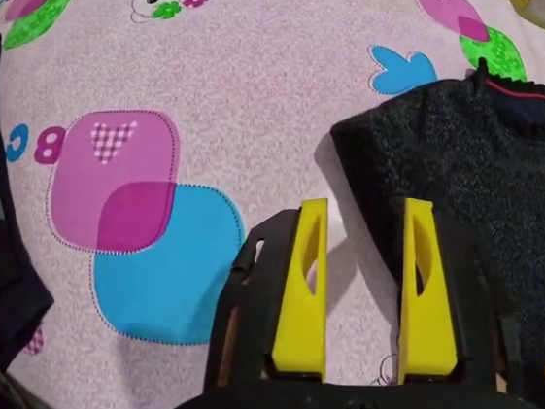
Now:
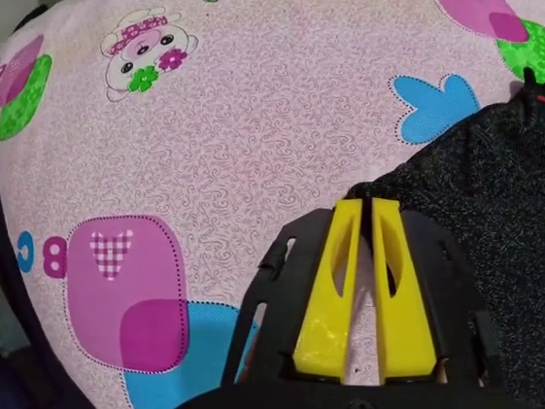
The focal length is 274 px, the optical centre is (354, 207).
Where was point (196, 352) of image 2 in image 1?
[174, 230]
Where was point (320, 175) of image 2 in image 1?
[305, 101]
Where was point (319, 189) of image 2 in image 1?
[303, 110]
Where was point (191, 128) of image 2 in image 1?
[205, 51]
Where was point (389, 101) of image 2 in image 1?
[366, 60]
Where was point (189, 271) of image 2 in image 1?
[183, 158]
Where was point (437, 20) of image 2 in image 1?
[414, 12]
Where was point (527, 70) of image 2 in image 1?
[482, 60]
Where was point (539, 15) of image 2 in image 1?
[503, 25]
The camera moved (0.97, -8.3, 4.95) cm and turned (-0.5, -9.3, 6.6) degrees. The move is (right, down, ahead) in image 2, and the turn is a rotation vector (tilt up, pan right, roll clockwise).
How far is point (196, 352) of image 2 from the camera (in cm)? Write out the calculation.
In image 1: (174, 230)
Lens distortion: too large to triangulate
Depth ≈ 18.2 cm
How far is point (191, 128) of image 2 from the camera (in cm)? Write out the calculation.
In image 1: (205, 51)
Lens distortion: too large to triangulate
Depth ≈ 22.2 cm
